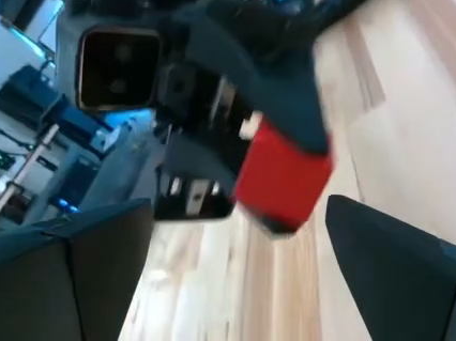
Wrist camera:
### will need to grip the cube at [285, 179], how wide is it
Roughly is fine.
0.03 m

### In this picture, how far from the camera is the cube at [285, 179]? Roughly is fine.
0.13 m

